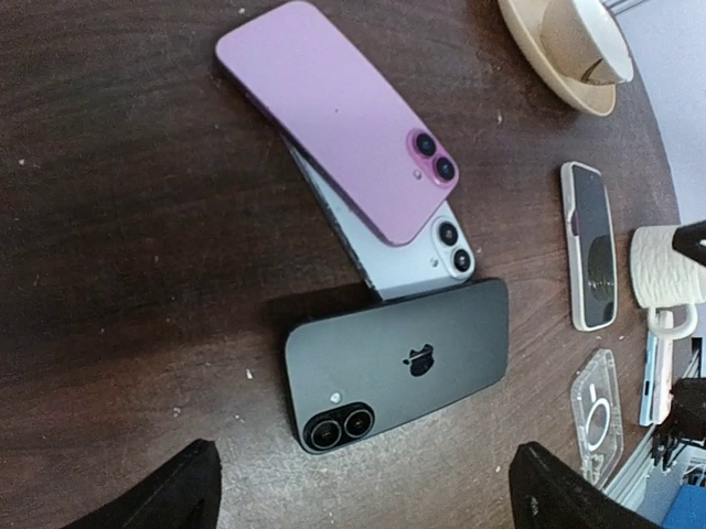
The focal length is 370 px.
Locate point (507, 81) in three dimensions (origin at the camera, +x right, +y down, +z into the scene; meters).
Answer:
(0.124, -0.166, 0.271)

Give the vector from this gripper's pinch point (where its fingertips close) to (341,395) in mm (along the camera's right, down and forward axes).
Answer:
(-11, 4, 80)

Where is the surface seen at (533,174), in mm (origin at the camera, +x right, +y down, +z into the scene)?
(138, -82, 273)

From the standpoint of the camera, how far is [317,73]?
173 millimetres

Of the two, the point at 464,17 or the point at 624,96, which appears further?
the point at 624,96

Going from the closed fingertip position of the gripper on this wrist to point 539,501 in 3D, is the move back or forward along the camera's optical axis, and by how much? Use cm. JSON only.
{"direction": "back", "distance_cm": 1.9}

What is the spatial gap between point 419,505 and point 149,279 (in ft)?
0.668

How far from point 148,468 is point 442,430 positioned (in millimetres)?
169

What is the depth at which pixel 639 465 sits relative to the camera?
0.380 meters

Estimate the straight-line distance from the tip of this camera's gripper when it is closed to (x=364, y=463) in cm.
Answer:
10.9

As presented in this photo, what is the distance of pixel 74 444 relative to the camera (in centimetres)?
12.2

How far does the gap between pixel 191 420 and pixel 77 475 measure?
0.067 metres

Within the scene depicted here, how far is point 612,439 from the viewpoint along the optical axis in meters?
0.328

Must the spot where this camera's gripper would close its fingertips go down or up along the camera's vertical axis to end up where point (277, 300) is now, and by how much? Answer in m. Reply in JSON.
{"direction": "up", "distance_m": 0.041}

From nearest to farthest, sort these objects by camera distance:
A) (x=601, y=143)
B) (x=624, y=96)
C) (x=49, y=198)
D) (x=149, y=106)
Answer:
(x=49, y=198), (x=149, y=106), (x=601, y=143), (x=624, y=96)

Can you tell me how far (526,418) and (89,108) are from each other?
343 millimetres

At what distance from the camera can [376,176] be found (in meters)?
0.186

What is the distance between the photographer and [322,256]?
18.6 centimetres

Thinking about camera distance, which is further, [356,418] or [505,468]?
[505,468]

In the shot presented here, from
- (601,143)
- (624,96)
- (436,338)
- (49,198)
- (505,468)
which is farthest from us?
(624,96)

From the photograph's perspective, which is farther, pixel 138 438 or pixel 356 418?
pixel 356 418

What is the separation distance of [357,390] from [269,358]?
0.150ft

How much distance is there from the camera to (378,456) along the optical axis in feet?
0.635

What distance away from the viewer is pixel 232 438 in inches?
6.22

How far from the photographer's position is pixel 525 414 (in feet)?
0.830

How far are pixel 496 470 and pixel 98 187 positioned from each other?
303mm

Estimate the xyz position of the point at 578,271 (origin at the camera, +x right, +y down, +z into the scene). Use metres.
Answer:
(0.183, -0.004, 0.279)
